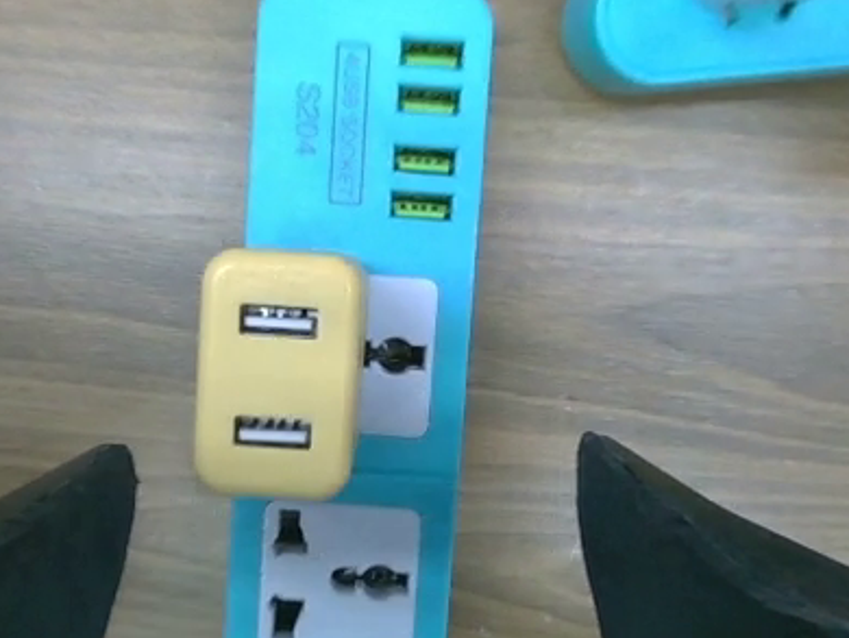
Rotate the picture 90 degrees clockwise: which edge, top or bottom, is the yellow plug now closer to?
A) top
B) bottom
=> A
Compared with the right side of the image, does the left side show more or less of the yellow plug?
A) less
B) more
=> B
